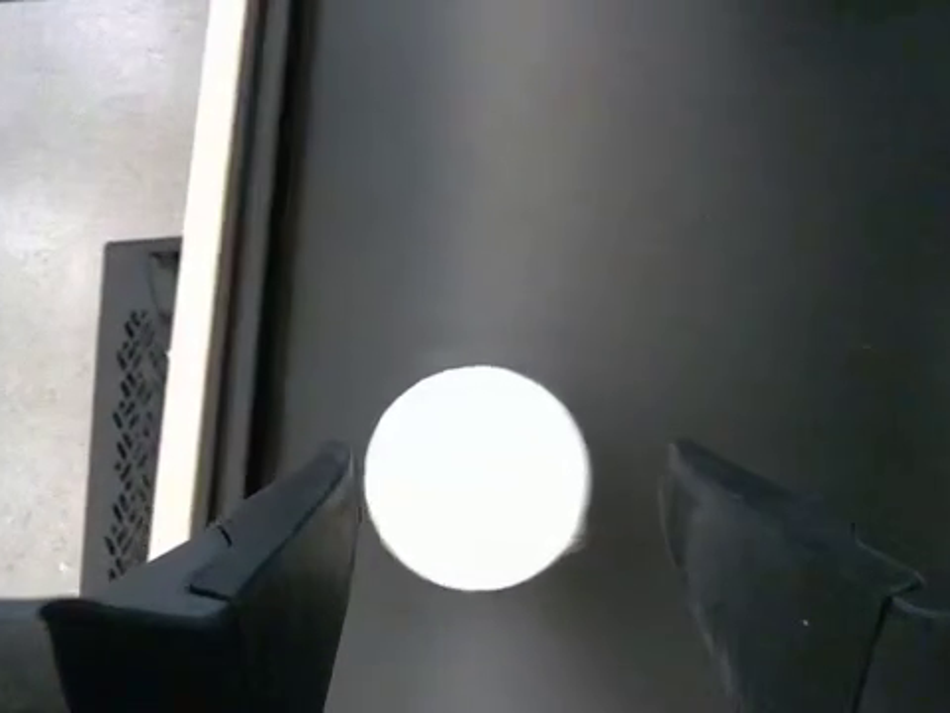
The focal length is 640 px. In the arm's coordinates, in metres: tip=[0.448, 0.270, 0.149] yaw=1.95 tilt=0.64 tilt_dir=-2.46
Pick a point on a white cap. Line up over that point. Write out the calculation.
White cap: at (475, 476)
Where the gripper would land: (520, 481)
Gap right in the picture ~ -0.008 m
Gap up in the picture ~ 0.001 m
Picture right, in the arm's axes = (cos(yaw), sin(yaw)) = (cos(1.95), sin(1.95)) = (-0.370, 0.929)
Picture up, in the arm's axes = (-sin(yaw), cos(yaw)) = (-0.929, -0.370)
Move = gap right * picture right + gap up * picture up = -0.008 * (-0.370, 0.929) + 0.001 * (-0.929, -0.370) = (0.002, -0.008) m
Goal = tip + move = (0.448, 0.270) + (0.002, -0.008) = (0.450, 0.262) m
Distance to move = sqrt(0.002**2 + (-0.008)**2) = 0.008 m
Lined up to begin with (within 0.02 m)? 0.008 < 0.02, so yes
